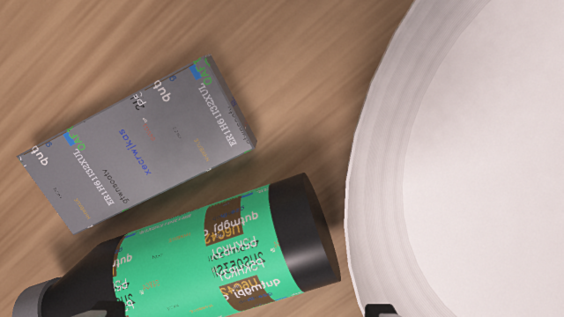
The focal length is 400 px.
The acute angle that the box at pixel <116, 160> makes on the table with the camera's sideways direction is 27 degrees.
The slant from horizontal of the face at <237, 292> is 11 degrees.
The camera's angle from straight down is 18 degrees.
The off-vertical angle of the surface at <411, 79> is 54 degrees.
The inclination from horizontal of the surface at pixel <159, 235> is 72 degrees.
